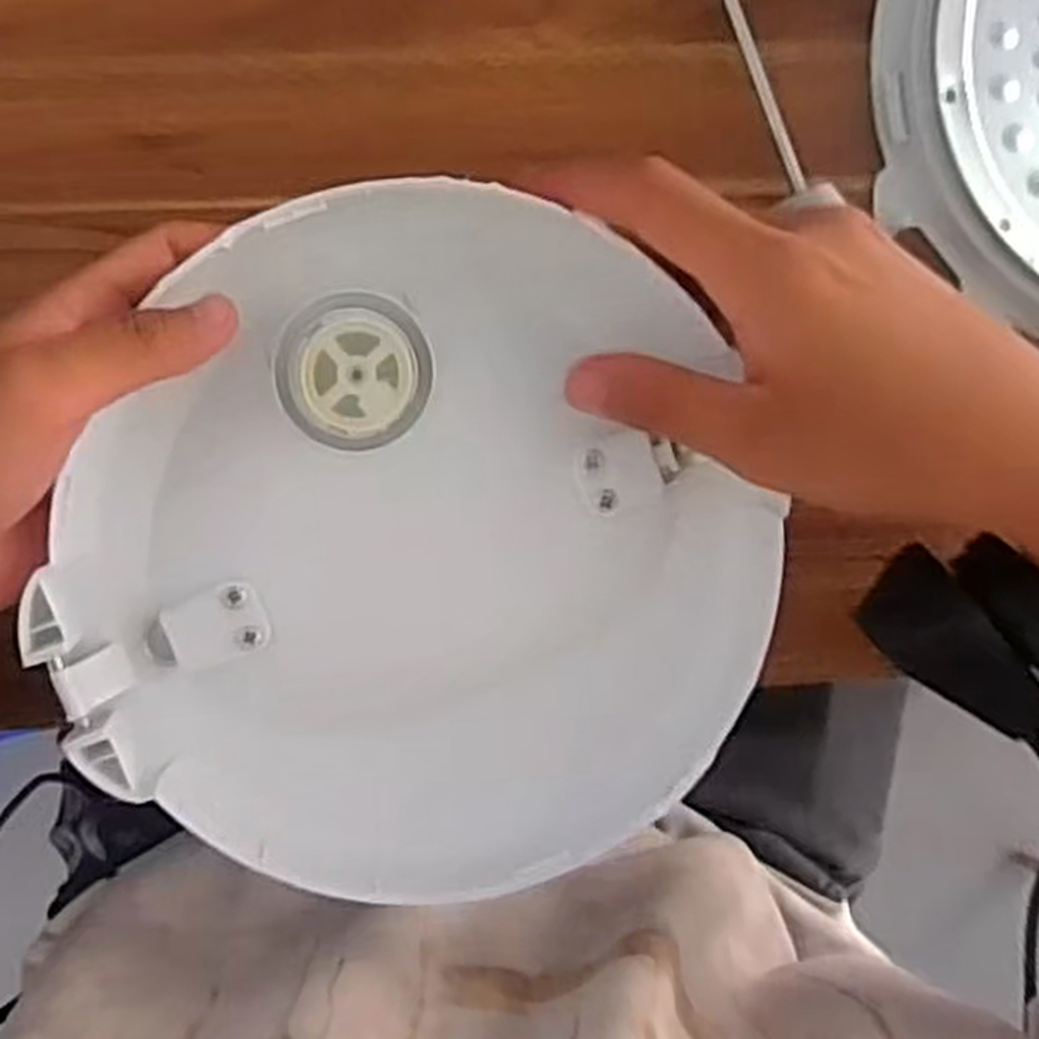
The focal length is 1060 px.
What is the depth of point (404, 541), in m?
0.294
